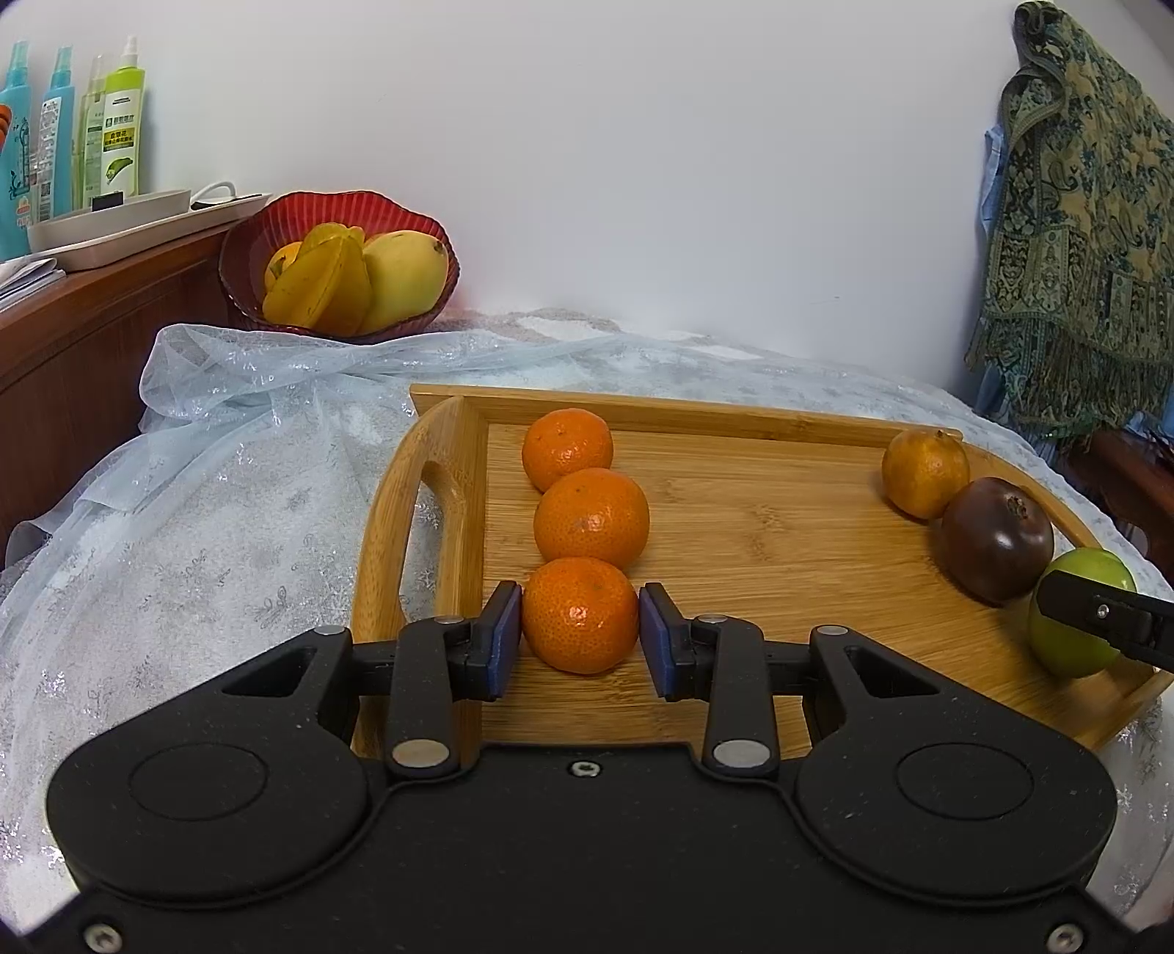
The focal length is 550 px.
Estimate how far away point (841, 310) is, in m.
0.64
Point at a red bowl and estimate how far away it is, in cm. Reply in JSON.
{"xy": [250, 243], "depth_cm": 39.3}
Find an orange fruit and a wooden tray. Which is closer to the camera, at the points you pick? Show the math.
Orange fruit: pixel (577, 601), depth ≈ 15.5 cm
Wooden tray: pixel (776, 528), depth ≈ 24.4 cm
Depths: 15.5 < 24.4
Answer: orange fruit
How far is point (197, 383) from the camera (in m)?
0.28
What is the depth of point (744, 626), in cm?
10.2
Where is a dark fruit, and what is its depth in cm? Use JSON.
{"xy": [996, 544], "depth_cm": 19.6}
